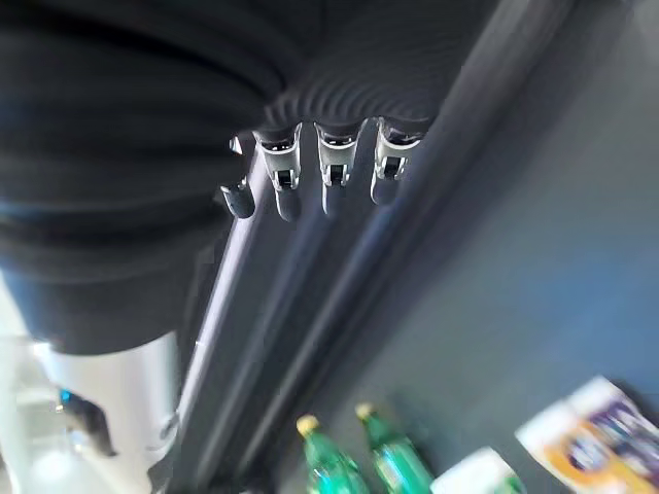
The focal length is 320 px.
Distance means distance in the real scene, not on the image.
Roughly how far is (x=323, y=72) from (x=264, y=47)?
1.5 centimetres

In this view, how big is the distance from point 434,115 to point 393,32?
0.027 metres

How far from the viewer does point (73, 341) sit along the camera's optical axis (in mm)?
65

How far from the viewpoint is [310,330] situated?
60.9 cm

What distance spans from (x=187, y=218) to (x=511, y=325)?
1.575ft

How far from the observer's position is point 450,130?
459mm

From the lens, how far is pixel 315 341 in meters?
0.625

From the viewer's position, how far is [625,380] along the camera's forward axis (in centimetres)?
35.7

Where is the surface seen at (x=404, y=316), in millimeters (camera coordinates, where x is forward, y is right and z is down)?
(544, 151, 89)

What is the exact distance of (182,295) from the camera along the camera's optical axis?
0.074m

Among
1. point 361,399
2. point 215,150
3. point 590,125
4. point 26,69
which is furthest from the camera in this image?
point 361,399

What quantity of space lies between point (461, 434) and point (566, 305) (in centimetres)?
22.7

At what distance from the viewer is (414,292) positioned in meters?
0.531

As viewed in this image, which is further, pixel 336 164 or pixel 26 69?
pixel 336 164

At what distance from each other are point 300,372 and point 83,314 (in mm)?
643

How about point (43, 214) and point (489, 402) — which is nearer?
point (43, 214)

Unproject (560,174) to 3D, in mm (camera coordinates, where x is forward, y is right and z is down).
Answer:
(404, 306, -111)

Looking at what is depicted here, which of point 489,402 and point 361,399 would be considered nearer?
point 489,402

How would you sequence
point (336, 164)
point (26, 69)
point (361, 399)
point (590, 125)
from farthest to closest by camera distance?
1. point (361, 399)
2. point (590, 125)
3. point (336, 164)
4. point (26, 69)

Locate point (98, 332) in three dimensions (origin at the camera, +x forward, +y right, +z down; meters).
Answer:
(0.065, -0.043, 0.014)

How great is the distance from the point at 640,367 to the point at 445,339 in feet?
0.693

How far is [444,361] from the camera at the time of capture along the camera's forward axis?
490 mm

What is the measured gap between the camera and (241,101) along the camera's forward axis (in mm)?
61
